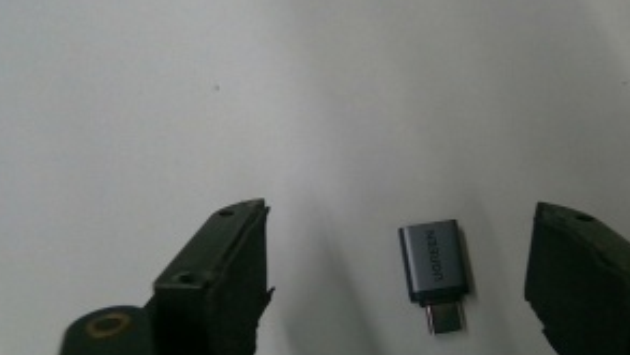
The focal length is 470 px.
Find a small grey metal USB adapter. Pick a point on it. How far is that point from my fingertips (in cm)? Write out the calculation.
Where the fingertips would meet: at (388, 225), depth ~ 11.2 cm
Small grey metal USB adapter: at (431, 239), depth ~ 11.4 cm
Ahead = object depth - fingertip depth = 11.4 - 11.2 = 0.2 cm
Right of the fingertips ~ 1.1 cm
Down from the fingertips ~ 0.4 cm
Straight-line distance = sqrt(ahead**2 + right**2 + down**2) = sqrt(0.2**2 + 1.1**2 + 0.4**2) = 1.2 cm
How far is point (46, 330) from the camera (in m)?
0.119
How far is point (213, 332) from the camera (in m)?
0.063
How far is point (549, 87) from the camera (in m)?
0.130
